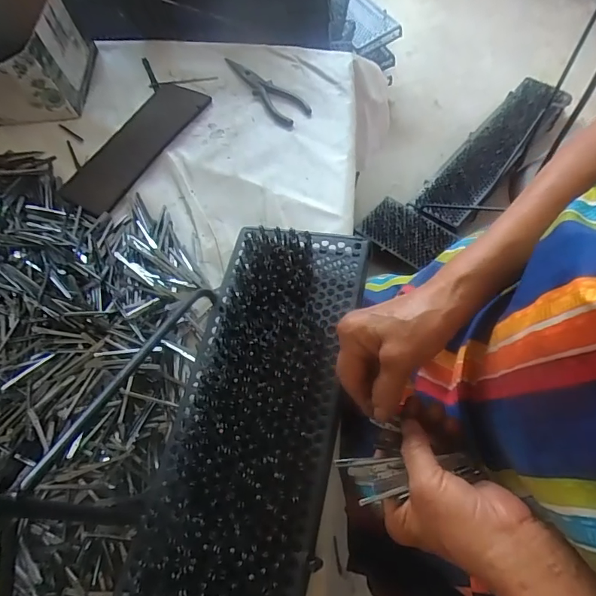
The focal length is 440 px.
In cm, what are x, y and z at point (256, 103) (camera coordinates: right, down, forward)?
(-6.4, -30.4, 69.1)

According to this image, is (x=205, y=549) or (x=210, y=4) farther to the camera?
(x=210, y=4)

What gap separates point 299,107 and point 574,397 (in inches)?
22.65

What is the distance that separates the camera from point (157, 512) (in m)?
0.36

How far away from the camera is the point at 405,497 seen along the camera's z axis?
1.045 feet

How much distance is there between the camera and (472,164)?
3.907 feet

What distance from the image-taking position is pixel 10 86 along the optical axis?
632mm

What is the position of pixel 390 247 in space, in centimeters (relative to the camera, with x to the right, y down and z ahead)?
(23.2, -12.5, 110.2)

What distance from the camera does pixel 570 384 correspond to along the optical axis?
9.24 inches

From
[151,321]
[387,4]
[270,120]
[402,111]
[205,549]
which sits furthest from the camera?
[387,4]

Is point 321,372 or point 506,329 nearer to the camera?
point 506,329

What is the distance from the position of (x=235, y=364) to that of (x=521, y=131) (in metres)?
1.18

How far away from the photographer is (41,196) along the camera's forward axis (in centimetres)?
62.8

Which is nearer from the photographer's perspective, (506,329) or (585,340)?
(585,340)

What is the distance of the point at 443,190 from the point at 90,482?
1.05 m

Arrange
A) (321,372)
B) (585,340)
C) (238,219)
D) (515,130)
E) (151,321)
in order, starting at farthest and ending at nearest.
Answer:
(515,130)
(238,219)
(151,321)
(321,372)
(585,340)

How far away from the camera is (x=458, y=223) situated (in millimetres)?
1118

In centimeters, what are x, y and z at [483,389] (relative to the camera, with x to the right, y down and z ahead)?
(13.8, 6.8, 32.9)

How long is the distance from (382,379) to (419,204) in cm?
91.5

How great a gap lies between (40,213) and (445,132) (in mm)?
1296

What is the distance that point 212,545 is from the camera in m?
0.33

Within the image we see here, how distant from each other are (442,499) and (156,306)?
0.37 metres

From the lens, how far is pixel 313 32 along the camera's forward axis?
0.82m
